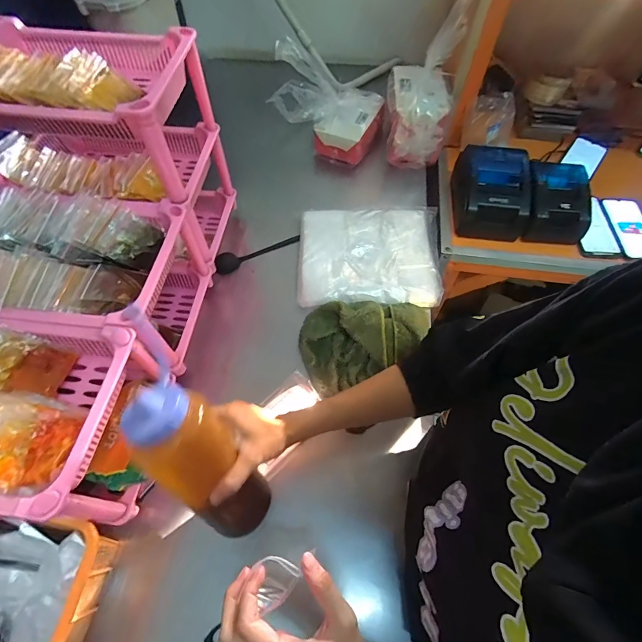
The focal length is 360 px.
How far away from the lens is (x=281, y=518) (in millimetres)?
499

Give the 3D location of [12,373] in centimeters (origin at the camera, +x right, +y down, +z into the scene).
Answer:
(-35.5, 6.1, 42.0)

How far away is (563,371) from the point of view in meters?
0.259

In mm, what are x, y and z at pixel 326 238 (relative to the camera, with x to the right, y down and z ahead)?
(11, -161, 705)

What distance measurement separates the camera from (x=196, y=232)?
59.1cm

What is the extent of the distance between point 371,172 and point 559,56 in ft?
1.592

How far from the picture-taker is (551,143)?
887 mm

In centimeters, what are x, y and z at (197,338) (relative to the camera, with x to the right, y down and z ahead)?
(-23.0, 3.2, 68.2)

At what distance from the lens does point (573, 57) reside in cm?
83.2

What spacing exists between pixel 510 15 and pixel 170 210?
672 millimetres

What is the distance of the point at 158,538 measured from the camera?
490 mm

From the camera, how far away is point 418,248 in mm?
689

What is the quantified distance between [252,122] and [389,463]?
112.8 cm

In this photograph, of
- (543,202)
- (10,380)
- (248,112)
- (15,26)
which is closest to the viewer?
(10,380)

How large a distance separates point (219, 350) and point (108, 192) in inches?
12.27

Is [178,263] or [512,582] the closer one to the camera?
[512,582]

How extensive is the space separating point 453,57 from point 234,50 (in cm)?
79.8

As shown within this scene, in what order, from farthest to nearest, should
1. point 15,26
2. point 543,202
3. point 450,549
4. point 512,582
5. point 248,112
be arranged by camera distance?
1. point 248,112
2. point 543,202
3. point 15,26
4. point 450,549
5. point 512,582

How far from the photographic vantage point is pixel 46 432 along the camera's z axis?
0.374m

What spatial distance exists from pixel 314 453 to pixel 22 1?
3.107ft

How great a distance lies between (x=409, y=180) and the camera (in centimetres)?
86.8

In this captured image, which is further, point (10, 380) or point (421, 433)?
point (421, 433)
